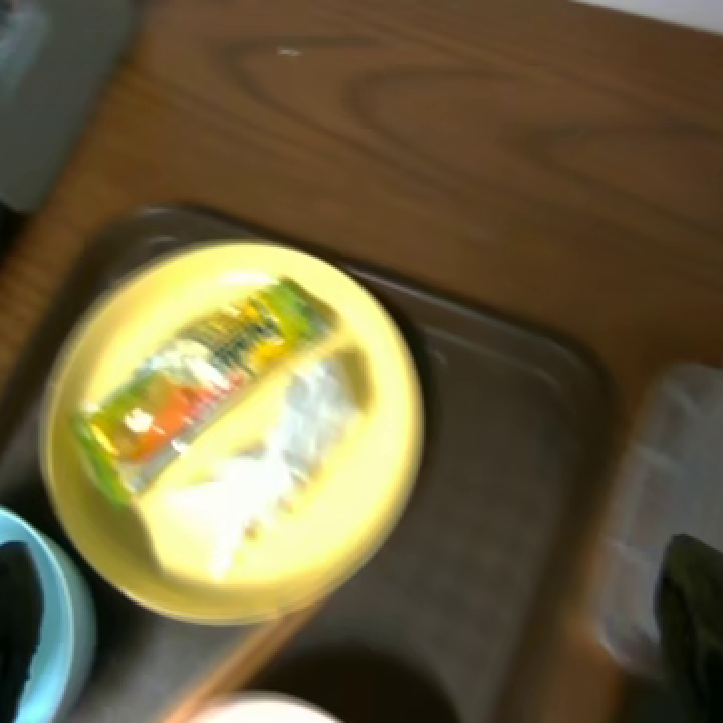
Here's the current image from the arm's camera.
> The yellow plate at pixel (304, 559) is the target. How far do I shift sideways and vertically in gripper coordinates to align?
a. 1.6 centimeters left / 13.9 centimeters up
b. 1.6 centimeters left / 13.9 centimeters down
b
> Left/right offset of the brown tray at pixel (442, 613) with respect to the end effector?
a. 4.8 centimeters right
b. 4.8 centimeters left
a
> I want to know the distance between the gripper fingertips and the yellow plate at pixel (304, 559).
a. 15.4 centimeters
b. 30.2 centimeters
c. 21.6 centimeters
c
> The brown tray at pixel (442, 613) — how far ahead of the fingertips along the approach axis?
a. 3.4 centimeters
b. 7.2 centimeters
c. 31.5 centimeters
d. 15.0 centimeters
d
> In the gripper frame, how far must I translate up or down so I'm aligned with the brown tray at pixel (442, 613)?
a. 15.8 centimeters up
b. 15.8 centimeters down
b
